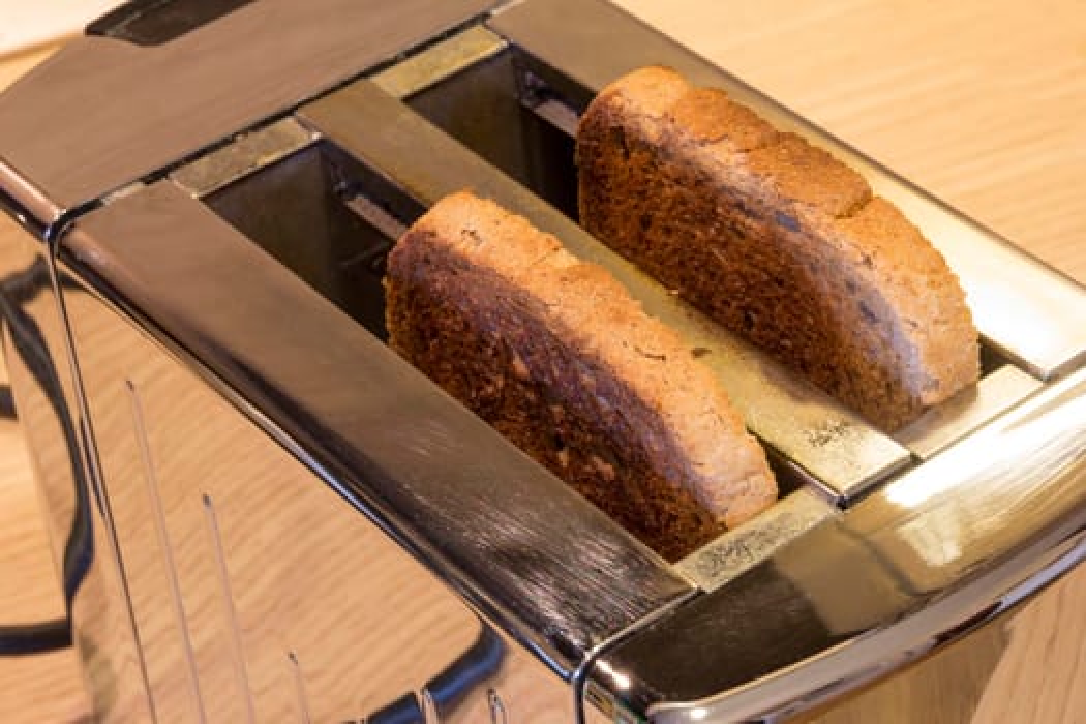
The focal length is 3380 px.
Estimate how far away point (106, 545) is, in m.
0.70
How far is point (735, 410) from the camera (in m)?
0.60
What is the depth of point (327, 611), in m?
0.63
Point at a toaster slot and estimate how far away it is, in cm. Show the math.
Pixel: (540, 158)
Edges: (416, 58), (1000, 412)
Size in pixels = √((1000 − 416)² + (412 − 58)²) = 683 px
Physical size ≈ 14.0 cm
Distance from the camera = focal length × physical size / size in pixels = 3380 × 14.0 / 683 = 69.3 cm
